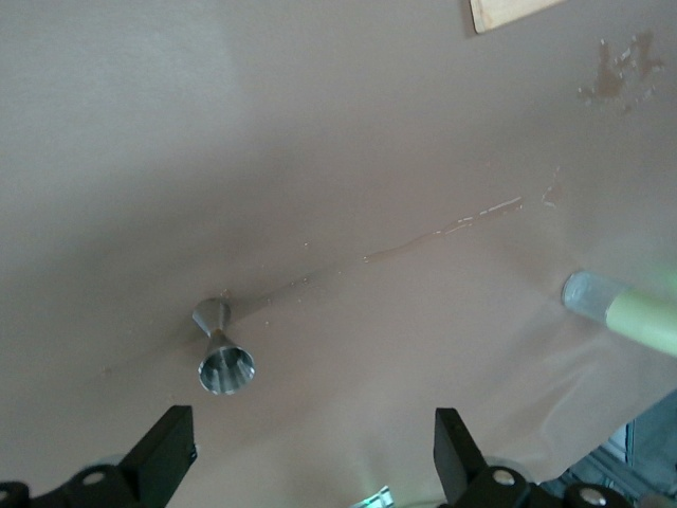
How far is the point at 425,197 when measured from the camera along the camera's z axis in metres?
0.522

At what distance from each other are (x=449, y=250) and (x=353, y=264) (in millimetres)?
143

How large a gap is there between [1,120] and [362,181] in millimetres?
339

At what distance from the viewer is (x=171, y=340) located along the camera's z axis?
0.451m

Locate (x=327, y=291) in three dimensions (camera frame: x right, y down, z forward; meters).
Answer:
(-0.018, 0.041, 0.509)

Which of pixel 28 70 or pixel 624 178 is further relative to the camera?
pixel 624 178

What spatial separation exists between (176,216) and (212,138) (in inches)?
3.41

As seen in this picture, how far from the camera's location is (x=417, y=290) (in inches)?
22.23

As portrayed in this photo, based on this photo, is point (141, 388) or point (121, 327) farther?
point (141, 388)

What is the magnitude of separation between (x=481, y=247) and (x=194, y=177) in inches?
15.58

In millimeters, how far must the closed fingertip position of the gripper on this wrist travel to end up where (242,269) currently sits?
315

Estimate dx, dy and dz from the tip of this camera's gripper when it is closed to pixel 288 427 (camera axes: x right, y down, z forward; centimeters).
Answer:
(-6.3, 16.5, 38.7)

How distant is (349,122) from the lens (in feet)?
1.486

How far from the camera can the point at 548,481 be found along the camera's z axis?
860 millimetres

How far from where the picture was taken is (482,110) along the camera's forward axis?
51.6 centimetres

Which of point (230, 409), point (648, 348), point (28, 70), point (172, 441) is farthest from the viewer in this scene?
point (648, 348)

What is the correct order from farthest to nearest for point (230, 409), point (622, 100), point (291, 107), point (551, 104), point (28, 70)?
point (622, 100) > point (551, 104) > point (230, 409) > point (291, 107) > point (28, 70)

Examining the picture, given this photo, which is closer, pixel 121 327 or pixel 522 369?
pixel 121 327

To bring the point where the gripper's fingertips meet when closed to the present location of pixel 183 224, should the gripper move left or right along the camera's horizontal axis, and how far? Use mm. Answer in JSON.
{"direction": "left", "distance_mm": 152}

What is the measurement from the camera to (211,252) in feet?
1.440

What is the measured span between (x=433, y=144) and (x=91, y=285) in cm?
40.9

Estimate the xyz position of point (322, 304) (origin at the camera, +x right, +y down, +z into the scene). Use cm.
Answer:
(-2.5, 5.7, 51.2)

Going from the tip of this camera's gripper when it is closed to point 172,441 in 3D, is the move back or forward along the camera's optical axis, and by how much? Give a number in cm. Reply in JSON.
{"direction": "back", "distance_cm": 3.2}

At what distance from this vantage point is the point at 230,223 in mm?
437

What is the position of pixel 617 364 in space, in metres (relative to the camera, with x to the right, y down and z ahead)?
(0.560, 0.216, 0.827)

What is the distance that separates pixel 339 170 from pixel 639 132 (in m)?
0.514

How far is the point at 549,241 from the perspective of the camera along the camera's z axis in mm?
637
